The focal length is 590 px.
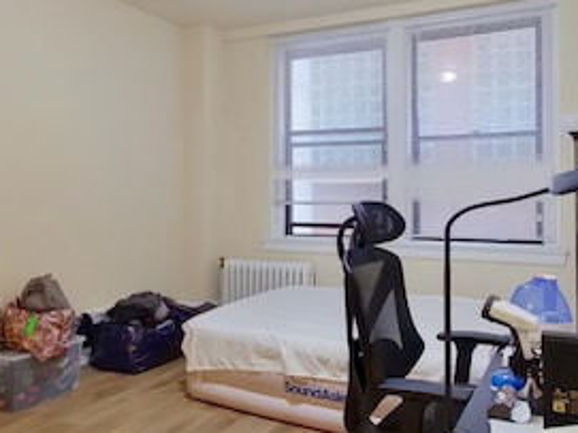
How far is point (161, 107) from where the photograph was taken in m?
4.83

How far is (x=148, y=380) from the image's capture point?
12.7 feet

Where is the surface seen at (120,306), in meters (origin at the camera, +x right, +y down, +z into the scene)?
(-1.21, 0.62, 4.14)

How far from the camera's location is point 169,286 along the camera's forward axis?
500 centimetres

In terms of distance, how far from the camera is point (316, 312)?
379cm

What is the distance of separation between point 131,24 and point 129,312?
7.22 ft

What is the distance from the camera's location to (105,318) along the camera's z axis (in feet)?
13.6

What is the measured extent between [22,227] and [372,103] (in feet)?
9.14

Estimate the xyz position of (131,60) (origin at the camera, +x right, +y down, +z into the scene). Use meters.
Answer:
(-1.25, -1.22, 4.49)

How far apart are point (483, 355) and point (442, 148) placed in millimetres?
1818

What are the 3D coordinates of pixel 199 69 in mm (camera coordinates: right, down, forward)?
(-796, -1285, 5040)

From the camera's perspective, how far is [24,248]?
3658 mm

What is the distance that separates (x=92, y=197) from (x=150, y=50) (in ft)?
4.45

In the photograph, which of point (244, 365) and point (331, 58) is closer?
point (244, 365)

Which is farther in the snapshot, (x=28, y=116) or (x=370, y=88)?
(x=370, y=88)

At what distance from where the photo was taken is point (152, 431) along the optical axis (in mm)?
3085

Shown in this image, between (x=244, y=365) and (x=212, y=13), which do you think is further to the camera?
(x=212, y=13)

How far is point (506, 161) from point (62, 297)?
3151mm

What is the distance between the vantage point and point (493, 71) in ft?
14.3

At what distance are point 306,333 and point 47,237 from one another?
5.99 ft

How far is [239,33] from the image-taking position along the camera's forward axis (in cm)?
514
